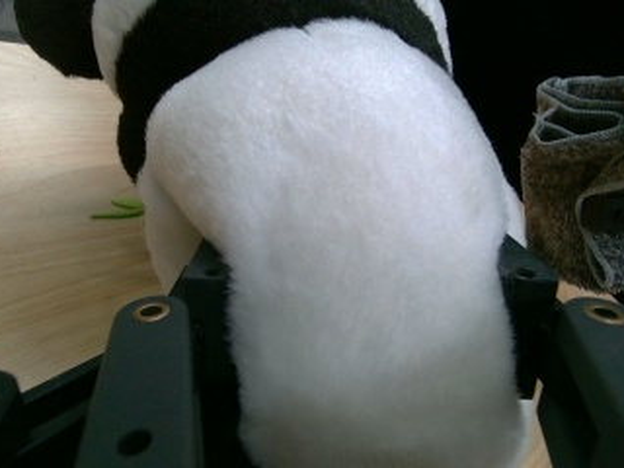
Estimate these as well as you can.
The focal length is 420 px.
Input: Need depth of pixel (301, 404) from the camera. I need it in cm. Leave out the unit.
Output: 7.2
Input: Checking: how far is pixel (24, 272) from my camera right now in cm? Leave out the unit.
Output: 19.1
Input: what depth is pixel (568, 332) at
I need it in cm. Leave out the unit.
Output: 6.8
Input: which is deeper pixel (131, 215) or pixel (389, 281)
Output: pixel (131, 215)
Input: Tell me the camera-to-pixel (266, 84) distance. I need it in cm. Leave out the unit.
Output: 7.9
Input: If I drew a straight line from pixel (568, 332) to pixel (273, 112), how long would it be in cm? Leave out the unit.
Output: 6.2
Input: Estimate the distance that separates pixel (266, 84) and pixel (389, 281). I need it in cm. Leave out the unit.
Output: 4.3
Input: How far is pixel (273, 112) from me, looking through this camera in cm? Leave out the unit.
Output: 7.8
